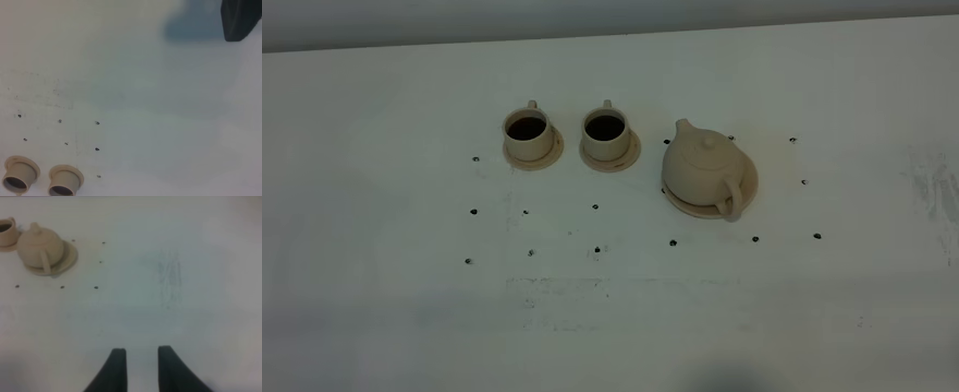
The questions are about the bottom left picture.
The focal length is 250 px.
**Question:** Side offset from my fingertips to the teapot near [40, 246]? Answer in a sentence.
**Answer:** I need to move sideways to line up with the teapot near [40, 246], and the move is 171 mm left.

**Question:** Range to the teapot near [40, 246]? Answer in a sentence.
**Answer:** Looking through the camera, the teapot near [40, 246] is about 463 mm away.

